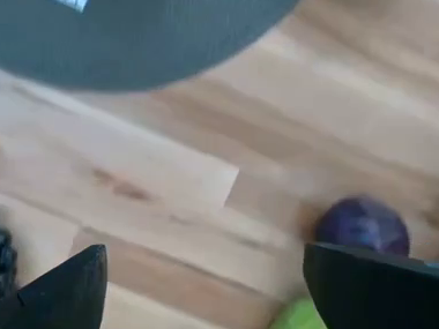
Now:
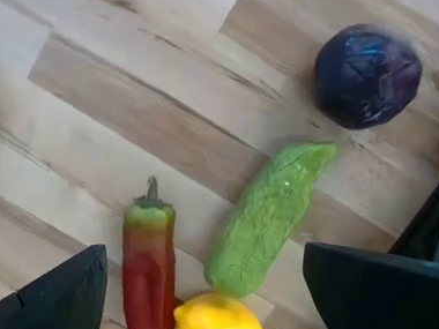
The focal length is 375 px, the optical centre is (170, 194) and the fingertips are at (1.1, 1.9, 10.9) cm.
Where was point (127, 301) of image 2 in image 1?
out of view
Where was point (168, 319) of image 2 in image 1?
out of view
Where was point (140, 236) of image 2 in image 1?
out of view
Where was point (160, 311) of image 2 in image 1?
out of view
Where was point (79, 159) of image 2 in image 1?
[117, 322]
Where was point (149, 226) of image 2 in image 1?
out of view
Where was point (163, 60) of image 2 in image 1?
[178, 235]
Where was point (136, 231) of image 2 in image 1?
out of view
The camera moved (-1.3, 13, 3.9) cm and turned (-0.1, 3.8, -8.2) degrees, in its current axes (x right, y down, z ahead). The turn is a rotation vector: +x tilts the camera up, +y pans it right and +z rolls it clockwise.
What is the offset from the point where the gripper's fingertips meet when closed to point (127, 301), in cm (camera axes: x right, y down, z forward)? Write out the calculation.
Same point in image 1: out of view, so can't triangulate
Estimated depth: about 27.1 cm
Right of the camera = (x - centre x) * depth / focal length = (127 - 170) * 27.1 / 375 = -3.1 cm
Down from the camera = (y - centre y) * depth / focal length = (301 - 194) * 27.1 / 375 = 7.7 cm
From the fingertips = (right, down, depth) - fingertips = (-3.1, 7.7, 27.1) - (1.1, 1.9, 10.9) = (-4.2, 5.8, 16.2) cm
Between the fingers? no
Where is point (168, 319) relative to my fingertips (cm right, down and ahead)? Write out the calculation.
Same point in image 1: out of view, so can't triangulate
Estimated depth: about 28.1 cm
Right of the camera = (x - centre x) * depth / focal length = (168 - 170) * 28.1 / 375 = -0.1 cm
Down from the camera = (y - centre y) * depth / focal length = (319 - 194) * 28.1 / 375 = 9.4 cm
From the fingertips = (right, down, depth) - fingertips = (-0.1, 9.4, 28.1) - (1.1, 1.9, 10.9) = (-1.2, 7.5, 17.2) cm
Between the fingers? no
